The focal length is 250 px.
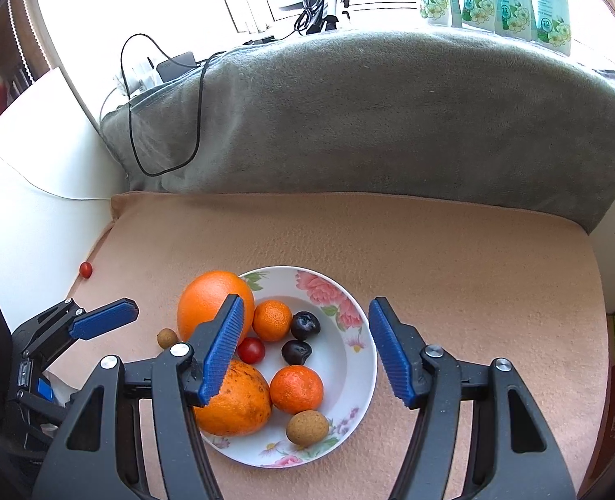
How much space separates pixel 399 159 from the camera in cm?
22.3

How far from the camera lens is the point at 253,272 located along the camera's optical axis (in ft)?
0.784

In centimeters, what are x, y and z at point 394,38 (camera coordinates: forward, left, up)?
(13.5, -6.8, 15.9)

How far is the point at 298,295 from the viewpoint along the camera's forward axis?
0.745ft

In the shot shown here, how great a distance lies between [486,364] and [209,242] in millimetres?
343

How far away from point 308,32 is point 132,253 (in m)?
0.421

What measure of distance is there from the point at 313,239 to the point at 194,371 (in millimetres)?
219

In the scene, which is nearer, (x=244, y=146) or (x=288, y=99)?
(x=288, y=99)

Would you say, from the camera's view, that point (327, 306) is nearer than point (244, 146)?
Yes

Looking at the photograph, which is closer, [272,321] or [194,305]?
[194,305]

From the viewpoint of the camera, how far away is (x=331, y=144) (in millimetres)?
228

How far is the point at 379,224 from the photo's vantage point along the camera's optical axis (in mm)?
260

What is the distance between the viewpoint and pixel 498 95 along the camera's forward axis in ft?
0.427

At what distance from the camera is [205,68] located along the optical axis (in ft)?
0.700

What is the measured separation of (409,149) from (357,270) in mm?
126

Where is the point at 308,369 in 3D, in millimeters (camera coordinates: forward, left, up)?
(177, -1, -90)

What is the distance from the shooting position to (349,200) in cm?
28.3

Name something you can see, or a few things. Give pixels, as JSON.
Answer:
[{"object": "stray tomato", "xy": [85, 270]}]
